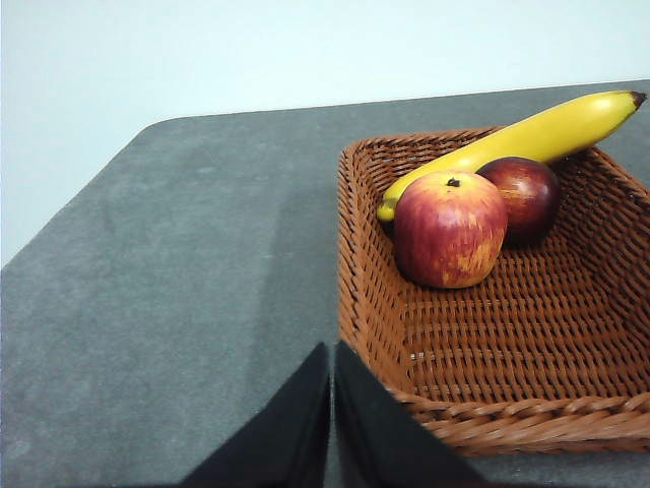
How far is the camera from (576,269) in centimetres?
31.7

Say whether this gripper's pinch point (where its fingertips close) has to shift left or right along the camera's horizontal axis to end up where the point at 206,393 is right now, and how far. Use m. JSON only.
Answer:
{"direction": "left", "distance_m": 0.072}

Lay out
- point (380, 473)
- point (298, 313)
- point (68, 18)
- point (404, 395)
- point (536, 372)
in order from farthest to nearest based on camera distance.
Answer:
point (68, 18)
point (298, 313)
point (536, 372)
point (404, 395)
point (380, 473)

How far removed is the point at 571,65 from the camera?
677mm

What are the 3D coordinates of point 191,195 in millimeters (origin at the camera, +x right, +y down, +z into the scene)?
(-145, -50, 474)

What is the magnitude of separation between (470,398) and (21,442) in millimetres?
237

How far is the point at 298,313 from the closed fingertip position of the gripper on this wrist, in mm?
190

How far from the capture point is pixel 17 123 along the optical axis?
695mm

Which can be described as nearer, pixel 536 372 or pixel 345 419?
pixel 345 419

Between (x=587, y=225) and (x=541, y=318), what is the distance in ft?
0.302

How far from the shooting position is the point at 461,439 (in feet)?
0.547

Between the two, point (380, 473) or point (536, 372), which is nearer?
point (380, 473)

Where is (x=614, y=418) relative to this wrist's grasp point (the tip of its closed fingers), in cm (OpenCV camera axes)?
(10.2, 3.4, 4.5)

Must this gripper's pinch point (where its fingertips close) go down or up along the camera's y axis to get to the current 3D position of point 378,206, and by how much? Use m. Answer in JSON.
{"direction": "up", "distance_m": 0.059}

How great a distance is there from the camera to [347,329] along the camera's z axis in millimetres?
210

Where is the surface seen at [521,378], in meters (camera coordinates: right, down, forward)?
(0.100, 0.071, 0.245)

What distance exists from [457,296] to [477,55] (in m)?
0.488

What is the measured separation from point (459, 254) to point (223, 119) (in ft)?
1.705

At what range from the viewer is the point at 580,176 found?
34.4 centimetres

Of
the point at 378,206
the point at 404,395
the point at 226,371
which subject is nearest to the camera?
the point at 404,395

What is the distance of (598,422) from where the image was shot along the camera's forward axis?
16.8 cm

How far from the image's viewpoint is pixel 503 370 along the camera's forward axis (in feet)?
0.818

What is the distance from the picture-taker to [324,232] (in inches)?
15.56

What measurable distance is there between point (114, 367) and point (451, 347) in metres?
0.203

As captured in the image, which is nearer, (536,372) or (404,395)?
(404,395)

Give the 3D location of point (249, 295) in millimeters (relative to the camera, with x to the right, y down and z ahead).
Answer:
(-60, 37, 332)

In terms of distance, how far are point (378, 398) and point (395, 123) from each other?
56.3 cm
